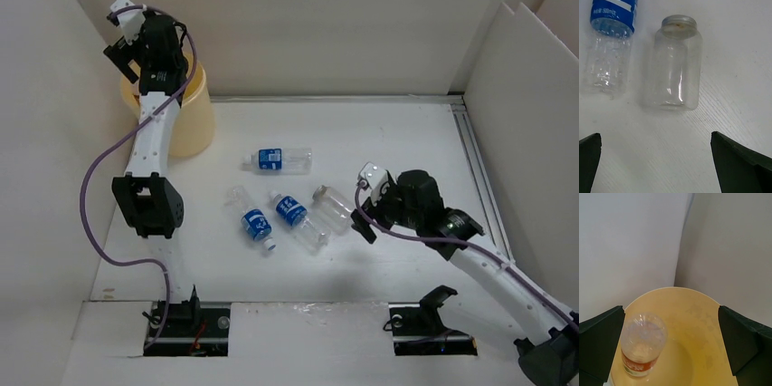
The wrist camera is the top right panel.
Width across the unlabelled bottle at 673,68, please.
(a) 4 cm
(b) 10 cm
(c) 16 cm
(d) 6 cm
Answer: b
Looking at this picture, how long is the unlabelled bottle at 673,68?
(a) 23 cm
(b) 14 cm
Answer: b
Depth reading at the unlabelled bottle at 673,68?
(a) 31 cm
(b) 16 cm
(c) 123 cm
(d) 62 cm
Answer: a
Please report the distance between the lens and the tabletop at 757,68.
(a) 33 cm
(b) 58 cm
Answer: a
